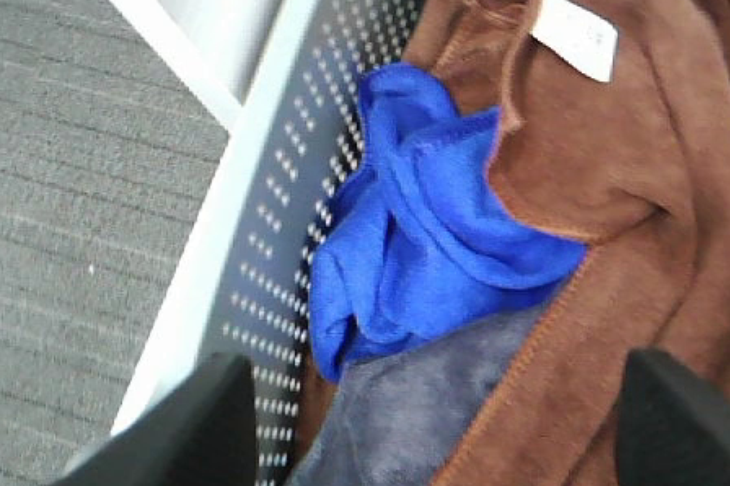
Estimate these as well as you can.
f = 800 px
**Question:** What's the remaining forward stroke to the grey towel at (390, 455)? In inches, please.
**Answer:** Roughly 5.4 inches

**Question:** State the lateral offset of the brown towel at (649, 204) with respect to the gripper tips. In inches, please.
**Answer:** 3.1 inches to the right

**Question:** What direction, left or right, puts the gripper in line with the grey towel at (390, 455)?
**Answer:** Left

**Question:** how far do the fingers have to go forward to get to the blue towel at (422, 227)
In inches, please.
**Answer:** Roughly 7.7 inches

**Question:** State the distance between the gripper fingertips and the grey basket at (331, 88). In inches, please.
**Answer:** Roughly 8.4 inches

